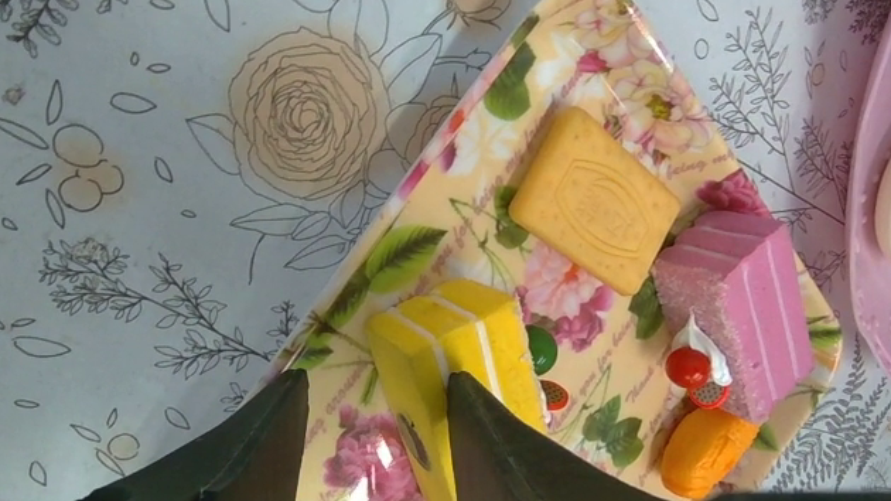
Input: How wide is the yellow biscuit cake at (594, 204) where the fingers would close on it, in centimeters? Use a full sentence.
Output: The yellow biscuit cake at (594, 204) has a width of 3.4 centimeters.
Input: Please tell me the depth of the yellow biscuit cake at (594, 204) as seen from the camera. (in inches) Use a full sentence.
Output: The z-distance from the camera to the yellow biscuit cake at (594, 204) is 6.8 inches.
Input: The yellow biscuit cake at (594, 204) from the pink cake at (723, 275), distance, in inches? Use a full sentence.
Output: The pink cake at (723, 275) lies at a distance from the yellow biscuit cake at (594, 204) of about 1.8 inches.
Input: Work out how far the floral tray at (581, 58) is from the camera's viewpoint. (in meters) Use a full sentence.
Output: The floral tray at (581, 58) is at a depth of 0.168 meters.
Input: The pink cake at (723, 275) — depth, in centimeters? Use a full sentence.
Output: Seen from the camera, the pink cake at (723, 275) lies at a depth of 17.9 centimeters.
